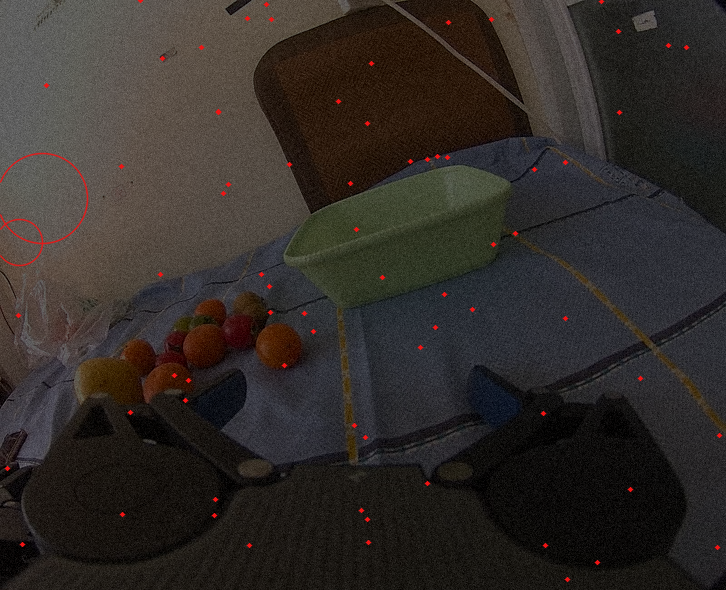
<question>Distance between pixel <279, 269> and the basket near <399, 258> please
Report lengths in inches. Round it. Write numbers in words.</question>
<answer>nine inches</answer>
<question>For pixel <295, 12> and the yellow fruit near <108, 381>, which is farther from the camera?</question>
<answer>pixel <295, 12></answer>
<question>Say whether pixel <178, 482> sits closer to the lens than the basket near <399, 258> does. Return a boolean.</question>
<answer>true</answer>
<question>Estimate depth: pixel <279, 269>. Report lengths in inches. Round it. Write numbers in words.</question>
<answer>sixteen inches</answer>
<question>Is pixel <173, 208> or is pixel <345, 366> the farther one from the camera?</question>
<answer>pixel <173, 208></answer>
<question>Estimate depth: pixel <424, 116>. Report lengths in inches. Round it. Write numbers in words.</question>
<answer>eighteen inches</answer>
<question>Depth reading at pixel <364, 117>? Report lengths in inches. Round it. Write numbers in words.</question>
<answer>seventeen inches</answer>
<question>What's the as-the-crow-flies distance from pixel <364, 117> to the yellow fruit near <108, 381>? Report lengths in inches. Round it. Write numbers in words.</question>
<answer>eighteen inches</answer>
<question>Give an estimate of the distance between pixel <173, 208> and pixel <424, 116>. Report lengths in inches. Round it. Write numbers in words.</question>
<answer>seventeen inches</answer>
